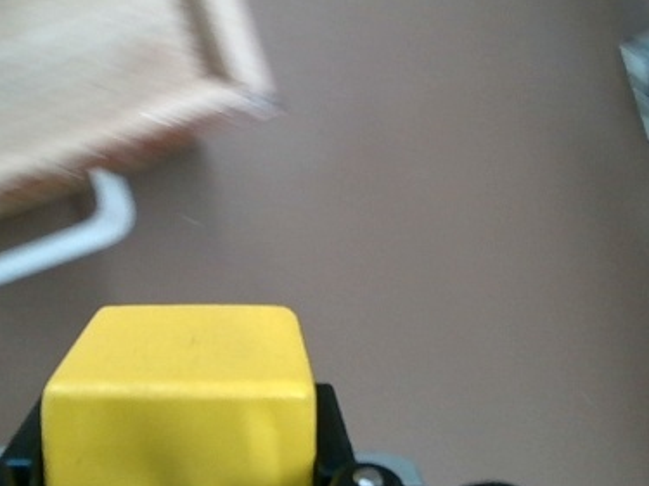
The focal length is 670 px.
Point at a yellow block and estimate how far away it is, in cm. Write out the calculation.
Location: (179, 407)
Edges: (44, 447), (314, 447)
Span in pixels = 314 − 44 = 270 px
Physical span ≈ 4.8 cm
Depth = focal length × physical span ÷ span in pixels = 670 × 4.8 ÷ 270 = 11.9 cm
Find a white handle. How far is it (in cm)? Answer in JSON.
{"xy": [109, 223], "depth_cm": 32.9}
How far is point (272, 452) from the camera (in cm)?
11.9
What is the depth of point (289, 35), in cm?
49.2
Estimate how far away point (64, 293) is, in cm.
46.9
